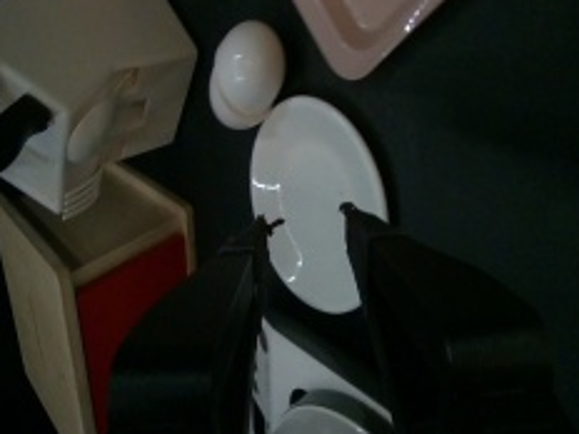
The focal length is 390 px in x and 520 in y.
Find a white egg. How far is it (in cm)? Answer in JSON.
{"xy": [245, 68], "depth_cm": 20.8}
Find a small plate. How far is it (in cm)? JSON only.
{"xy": [318, 168], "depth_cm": 22.6}
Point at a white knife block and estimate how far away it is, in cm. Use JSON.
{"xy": [91, 61], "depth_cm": 23.0}
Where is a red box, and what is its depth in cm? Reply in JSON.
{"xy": [66, 298], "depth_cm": 26.3}
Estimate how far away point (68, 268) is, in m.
0.267
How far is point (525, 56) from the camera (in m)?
0.151
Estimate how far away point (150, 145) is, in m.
0.297
